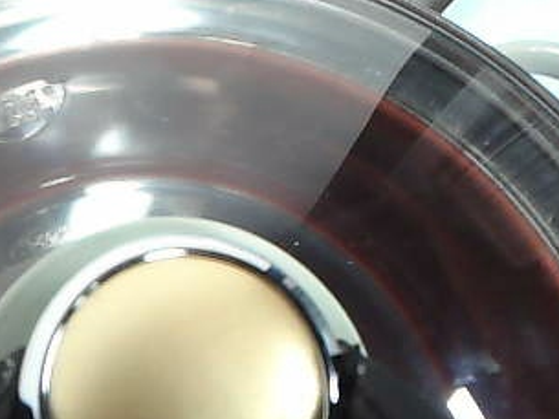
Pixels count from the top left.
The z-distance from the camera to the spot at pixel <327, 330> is 0.120 metres.
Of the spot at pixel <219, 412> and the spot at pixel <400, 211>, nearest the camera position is the spot at pixel <219, 412>.
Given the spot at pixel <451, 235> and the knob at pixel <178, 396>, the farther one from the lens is the spot at pixel <451, 235>.
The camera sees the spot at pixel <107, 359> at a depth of 0.111 metres.
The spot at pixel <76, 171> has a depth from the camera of 0.219 metres.
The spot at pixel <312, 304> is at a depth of 0.121 metres.
